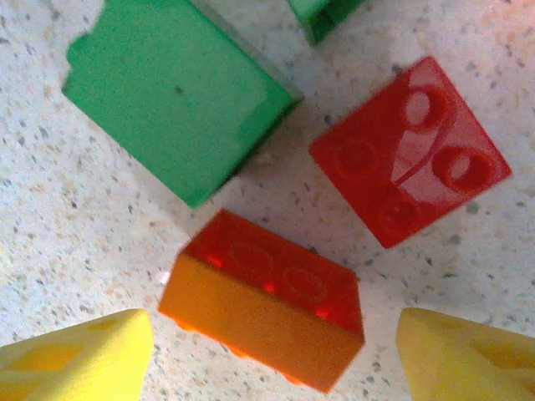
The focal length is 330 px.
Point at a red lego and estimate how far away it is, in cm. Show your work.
Pixel: (413, 154)
Endpoints: (368, 101), (447, 212)
Apparent size = sqrt((447 - 368)^2 + (212 - 101)^2) = 136 px
Actual size: about 3.2 cm
Depth = focal length * actual size / apparent size = 330 * 3.2 / 136 = 7.8 cm
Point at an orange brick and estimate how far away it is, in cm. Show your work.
Pixel: (266, 296)
Endpoints: (178, 255), (361, 346)
Apparent size = sqrt((361 - 178)^2 + (346 - 255)^2) = 204 px
Actual size: about 4.7 cm
Depth = focal length * actual size / apparent size = 330 * 4.7 / 204 = 7.6 cm
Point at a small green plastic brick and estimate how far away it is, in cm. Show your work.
Pixel: (160, 75)
Endpoints: (99, 17), (251, 153)
Apparent size = sqrt((251 - 99)^2 + (153 - 17)^2) = 204 px
Actual size: about 3.8 cm
Depth = focal length * actual size / apparent size = 330 * 3.8 / 204 = 6.1 cm
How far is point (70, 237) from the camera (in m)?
0.119
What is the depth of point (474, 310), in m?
0.099
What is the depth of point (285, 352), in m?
0.077
